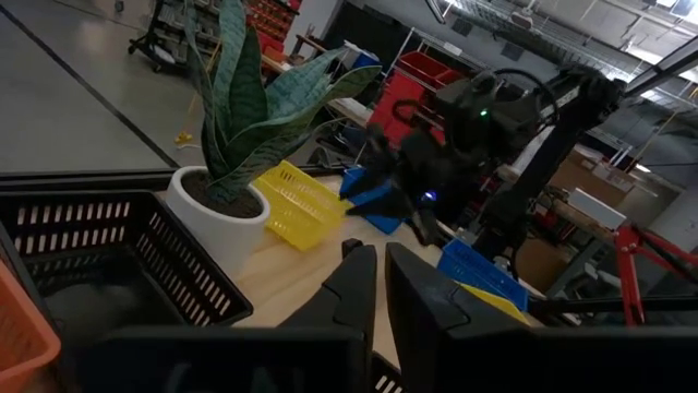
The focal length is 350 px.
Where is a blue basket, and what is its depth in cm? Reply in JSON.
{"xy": [464, 265], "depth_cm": 58.9}
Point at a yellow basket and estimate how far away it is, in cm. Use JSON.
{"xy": [303, 211], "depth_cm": 44.3}
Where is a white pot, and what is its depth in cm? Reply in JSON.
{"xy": [229, 235], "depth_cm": 30.0}
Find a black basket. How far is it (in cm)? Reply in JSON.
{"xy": [115, 269], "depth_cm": 28.4}
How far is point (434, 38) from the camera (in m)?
3.981
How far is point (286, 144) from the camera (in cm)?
27.3
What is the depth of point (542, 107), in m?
0.522
